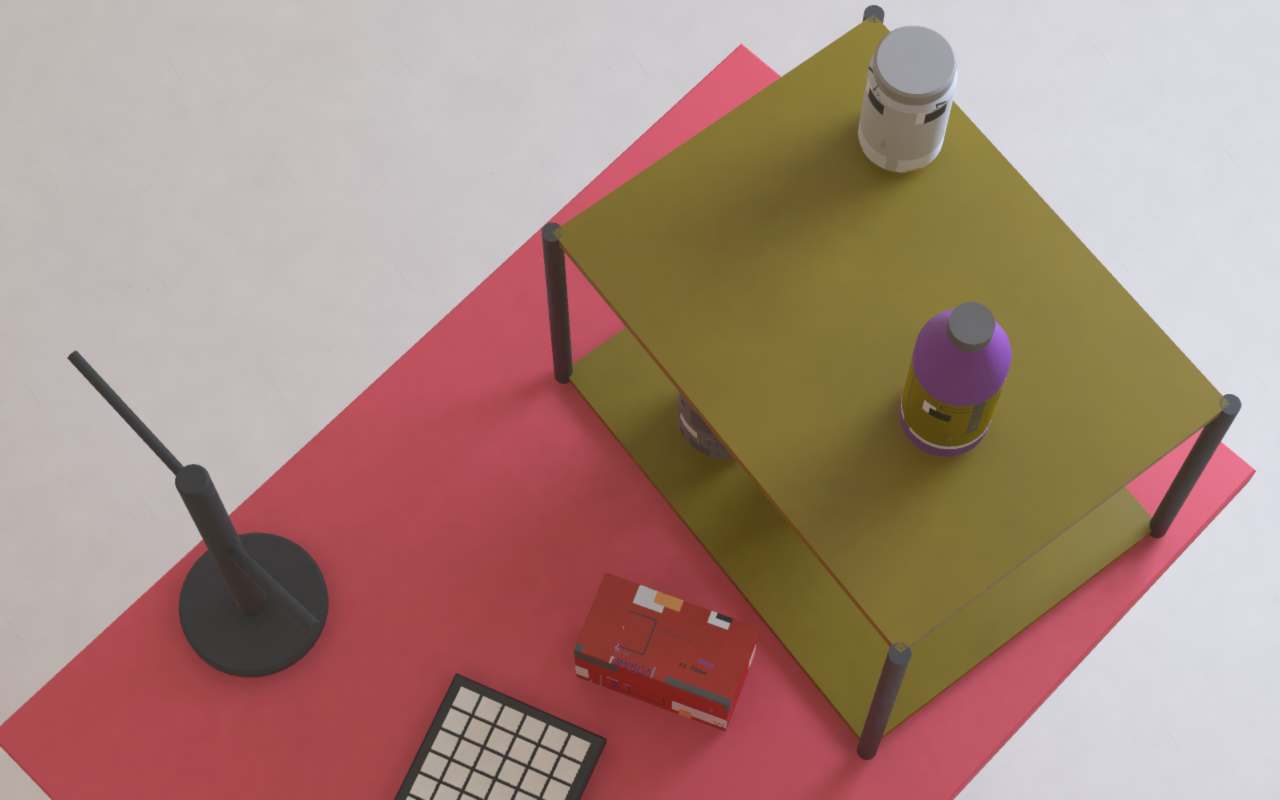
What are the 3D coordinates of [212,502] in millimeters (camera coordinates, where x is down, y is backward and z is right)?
(72, -1725, -298)

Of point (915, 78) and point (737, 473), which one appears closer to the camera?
point (915, 78)

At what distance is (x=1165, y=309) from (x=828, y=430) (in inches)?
57.79

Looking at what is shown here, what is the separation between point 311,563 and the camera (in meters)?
1.98

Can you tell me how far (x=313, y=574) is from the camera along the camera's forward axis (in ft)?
6.47

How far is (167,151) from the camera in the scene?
10.468 ft

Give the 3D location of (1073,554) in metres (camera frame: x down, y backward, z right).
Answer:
(0.124, -1.981, 0.347)

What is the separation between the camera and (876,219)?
180.2 cm

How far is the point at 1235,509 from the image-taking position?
300.4cm

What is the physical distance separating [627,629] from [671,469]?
17.3cm

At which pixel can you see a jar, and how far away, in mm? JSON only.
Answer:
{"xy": [907, 98], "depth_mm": 1713}

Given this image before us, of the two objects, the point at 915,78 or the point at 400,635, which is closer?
the point at 915,78

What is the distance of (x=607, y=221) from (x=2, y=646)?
56.00 inches

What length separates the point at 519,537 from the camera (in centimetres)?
199.8

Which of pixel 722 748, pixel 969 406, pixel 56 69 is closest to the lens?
pixel 969 406

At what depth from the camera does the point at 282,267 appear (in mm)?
3128

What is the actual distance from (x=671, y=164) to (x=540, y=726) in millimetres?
451

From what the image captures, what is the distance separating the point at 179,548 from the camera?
9.806ft
